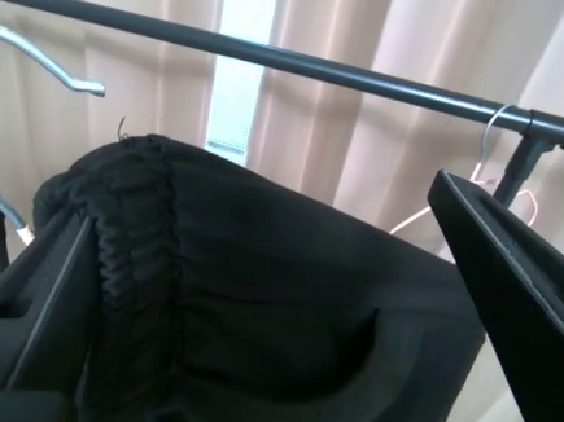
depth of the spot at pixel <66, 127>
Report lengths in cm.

Depth: 83.8 centimetres.

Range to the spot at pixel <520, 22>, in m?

Roughly 0.565 metres.

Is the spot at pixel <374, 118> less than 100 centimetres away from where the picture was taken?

Yes

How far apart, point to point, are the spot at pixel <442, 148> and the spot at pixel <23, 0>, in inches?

Somewhere around 26.8 inches.

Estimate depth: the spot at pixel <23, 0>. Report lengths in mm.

Looks like 579 millimetres.

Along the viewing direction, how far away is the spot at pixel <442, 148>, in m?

About 0.674 metres.

